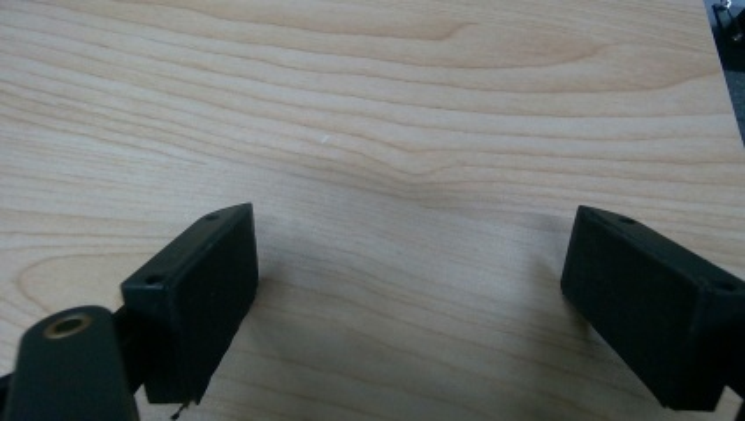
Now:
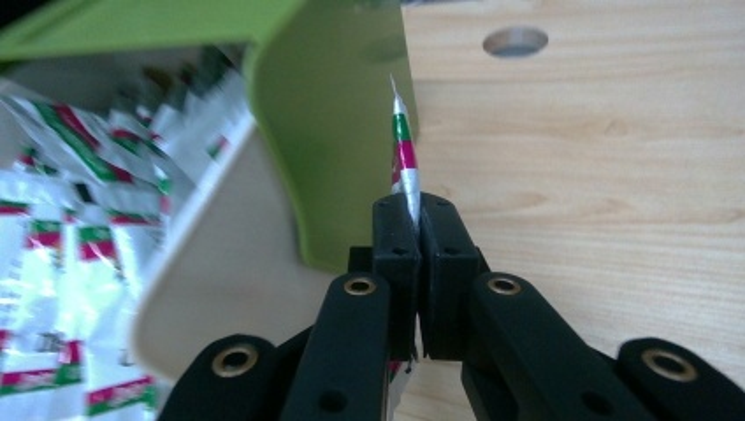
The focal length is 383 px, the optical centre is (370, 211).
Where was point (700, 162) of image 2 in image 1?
out of view
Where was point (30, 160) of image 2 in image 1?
out of view
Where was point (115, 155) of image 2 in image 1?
out of view
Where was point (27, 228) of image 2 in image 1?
out of view
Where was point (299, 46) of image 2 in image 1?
out of view
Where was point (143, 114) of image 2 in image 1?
out of view
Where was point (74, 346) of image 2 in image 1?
out of view
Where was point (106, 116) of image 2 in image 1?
out of view
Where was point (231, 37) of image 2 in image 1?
out of view
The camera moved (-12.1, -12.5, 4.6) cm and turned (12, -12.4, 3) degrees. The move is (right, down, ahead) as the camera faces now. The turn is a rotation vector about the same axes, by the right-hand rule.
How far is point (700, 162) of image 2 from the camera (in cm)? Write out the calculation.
In image 1: out of view, so can't triangulate
Estimated depth ≈ 19.8 cm
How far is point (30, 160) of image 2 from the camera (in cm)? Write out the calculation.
In image 1: out of view, so can't triangulate
Estimated depth ≈ 15.9 cm
